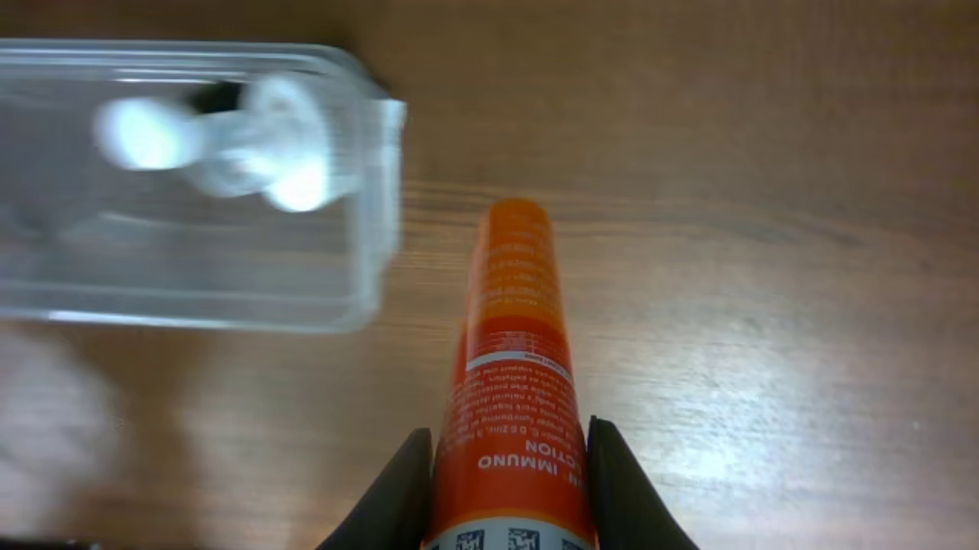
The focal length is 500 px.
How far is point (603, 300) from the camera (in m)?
0.337
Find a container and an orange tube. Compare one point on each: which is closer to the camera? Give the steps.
Container: at (130, 251), depth: about 35.7 cm
Orange tube: at (511, 488), depth: about 6.9 cm
Comparison: 6.9 < 35.7
Closer: orange tube
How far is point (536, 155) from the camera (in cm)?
31.0
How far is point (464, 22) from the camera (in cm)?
29.0
